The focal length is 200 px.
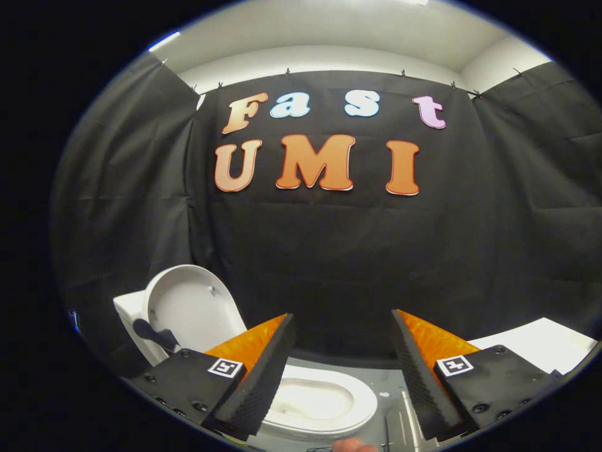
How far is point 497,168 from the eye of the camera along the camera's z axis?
71.3 cm

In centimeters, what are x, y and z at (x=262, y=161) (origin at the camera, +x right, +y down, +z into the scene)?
(-25.2, -44.9, 116.8)

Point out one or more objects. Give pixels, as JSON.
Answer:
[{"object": "toilet lid", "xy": [189, 310]}, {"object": "white tank", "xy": [129, 310]}]

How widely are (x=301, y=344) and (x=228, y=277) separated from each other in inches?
28.68

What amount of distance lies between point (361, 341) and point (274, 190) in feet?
3.93

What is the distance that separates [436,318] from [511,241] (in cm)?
73.1

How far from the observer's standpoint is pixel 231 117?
1262 millimetres

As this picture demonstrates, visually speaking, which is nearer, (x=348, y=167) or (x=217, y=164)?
(x=348, y=167)

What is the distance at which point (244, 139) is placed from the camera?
1214mm

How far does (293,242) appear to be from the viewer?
1.12 metres

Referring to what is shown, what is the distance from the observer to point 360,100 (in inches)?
38.30

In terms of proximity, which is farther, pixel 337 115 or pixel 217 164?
pixel 217 164

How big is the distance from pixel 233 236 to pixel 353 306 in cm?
87.7

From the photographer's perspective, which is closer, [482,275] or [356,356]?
[482,275]

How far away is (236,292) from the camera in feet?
4.22

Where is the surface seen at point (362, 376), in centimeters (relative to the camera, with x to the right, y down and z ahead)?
(37.6, 133.2, 107.3)

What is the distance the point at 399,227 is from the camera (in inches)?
37.34

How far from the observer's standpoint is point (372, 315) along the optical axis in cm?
101.1
